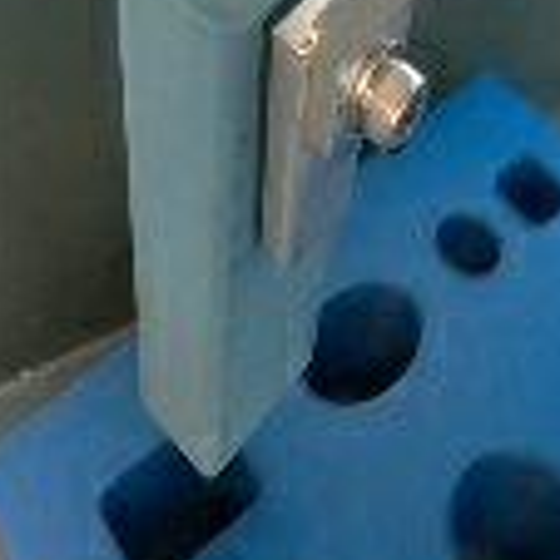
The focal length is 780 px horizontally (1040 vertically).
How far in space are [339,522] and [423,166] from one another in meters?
0.114

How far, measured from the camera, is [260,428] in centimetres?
23.6

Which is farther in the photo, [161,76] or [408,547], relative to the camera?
[408,547]

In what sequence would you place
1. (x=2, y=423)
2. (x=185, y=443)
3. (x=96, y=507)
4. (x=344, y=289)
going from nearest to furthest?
(x=185, y=443)
(x=96, y=507)
(x=344, y=289)
(x=2, y=423)

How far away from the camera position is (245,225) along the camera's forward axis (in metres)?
0.141

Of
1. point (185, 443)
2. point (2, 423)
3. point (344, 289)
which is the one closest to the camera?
point (185, 443)

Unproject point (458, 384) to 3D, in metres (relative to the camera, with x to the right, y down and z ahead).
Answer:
(0.055, 0.025, 0.249)

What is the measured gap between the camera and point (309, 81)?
0.389ft

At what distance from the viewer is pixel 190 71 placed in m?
0.122

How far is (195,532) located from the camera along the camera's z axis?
0.262 m

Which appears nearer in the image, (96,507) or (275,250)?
(275,250)

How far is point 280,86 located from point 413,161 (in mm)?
178

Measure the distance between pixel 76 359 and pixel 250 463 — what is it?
103 millimetres

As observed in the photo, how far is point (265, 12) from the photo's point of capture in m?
0.117

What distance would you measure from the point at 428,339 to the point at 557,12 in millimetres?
158

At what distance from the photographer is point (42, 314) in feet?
0.956

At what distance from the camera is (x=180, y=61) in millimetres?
122

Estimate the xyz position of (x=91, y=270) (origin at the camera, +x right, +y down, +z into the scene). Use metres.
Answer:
(-0.073, -0.003, 0.295)

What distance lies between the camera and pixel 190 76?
4.82 inches

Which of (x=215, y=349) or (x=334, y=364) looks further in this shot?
(x=334, y=364)

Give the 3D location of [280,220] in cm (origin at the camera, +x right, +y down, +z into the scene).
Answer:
(0.0, -0.8, 13.8)

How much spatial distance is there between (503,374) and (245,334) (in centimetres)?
12.1

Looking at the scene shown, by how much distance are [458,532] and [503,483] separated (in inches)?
0.75
